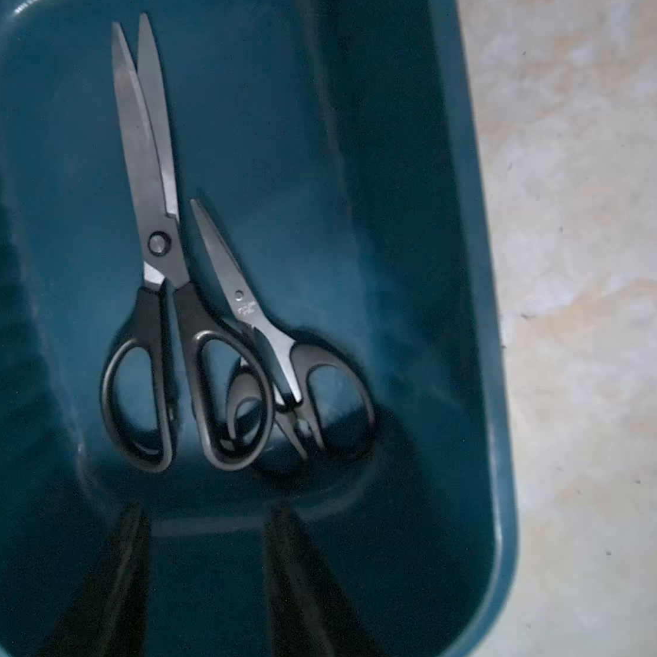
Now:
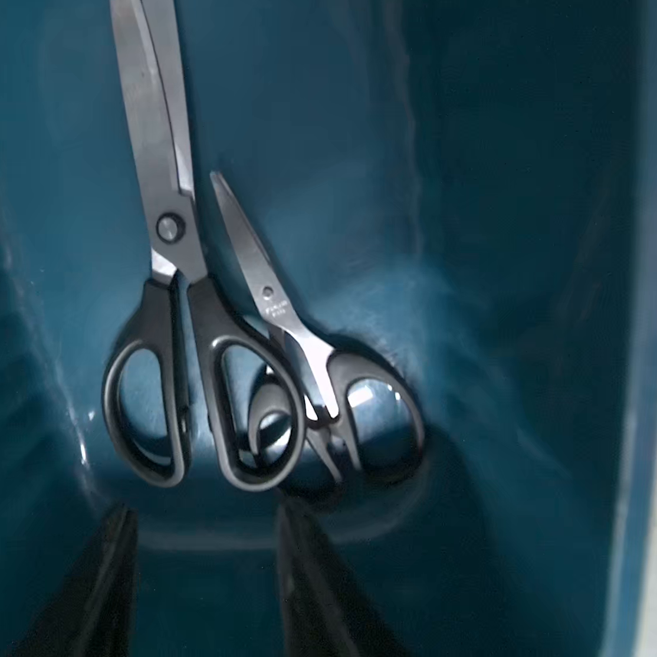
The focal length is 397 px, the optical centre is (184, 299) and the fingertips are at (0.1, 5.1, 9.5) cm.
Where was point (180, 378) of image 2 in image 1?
[168, 372]
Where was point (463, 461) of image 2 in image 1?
[407, 437]
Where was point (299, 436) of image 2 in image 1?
[268, 419]
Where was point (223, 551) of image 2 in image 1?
[208, 533]
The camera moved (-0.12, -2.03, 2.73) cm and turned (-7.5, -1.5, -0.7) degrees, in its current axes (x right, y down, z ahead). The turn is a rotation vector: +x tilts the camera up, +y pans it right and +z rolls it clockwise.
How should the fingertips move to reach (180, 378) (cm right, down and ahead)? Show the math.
Match in image 1: (168, 372)
Lens distortion: small
With the camera's turn undone = (168, 372) rotated by (7.5, 1.5, 0.7) degrees = (178, 319)
Shift in y = 319 - 378 = -59 px
Pixels from centre = 319 - 299 = 20 px
Depth = (focal length * move down - pixels from centre * move ahead) / shift = (397 * (-2.03) - 20 * 2.73) / (-59) = (-805.91 - 54.6) / (-59) = -860.51 / (-59) = 14.6 cm
Right of the camera ≈ -0.1 cm
Down from the camera ≈ 2.7 cm
Offset = (right, down, depth) - fingertips = (-0.1, 2.7, 14.6) - (0.1, 5.1, 9.5) = (-0.2, -2.4, 5.1) cm
Between the fingers? no
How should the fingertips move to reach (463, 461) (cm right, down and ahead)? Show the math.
Match in image 1: (407, 437)
Lens distortion: small
With the camera's turn undone = (407, 437) rotated by (7.5, 1.5, 0.7) degrees = (411, 385)
Shift in y = 385 - 461 = -76 px
Pixels from centre = 385 - 299 = 86 px
Depth = (focal length * move down - pixels from centre * move ahead) / shift = (397 * (-2.03) - 86 * 2.73) / (-76) = (-805.91 - 234.78) / (-76) = -1040.69 / (-76) = 13.7 cm
Right of the camera ≈ 9.6 cm
Down from the camera ≈ 5.2 cm
Offset = (right, down, depth) - fingertips = (9.6, 5.2, 13.7) - (0.1, 5.1, 9.5) = (9.5, 0.1, 4.2) cm
Between the fingers? no
